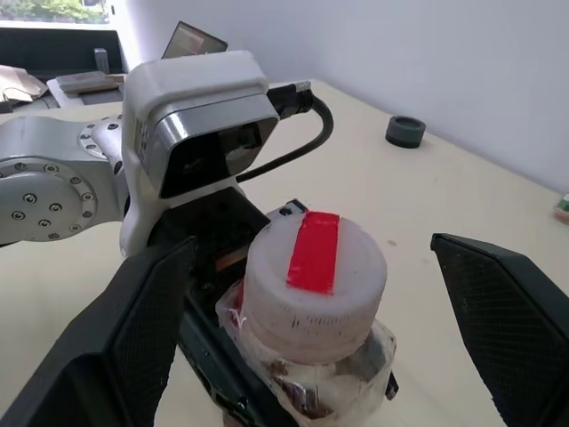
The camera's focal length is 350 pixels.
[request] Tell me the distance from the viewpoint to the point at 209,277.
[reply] Looks like 14.7 cm.
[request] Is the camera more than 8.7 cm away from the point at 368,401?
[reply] yes
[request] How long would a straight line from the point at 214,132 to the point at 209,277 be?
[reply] Best guess: 6.3 cm.
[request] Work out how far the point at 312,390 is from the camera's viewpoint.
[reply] 11.3 cm or so.
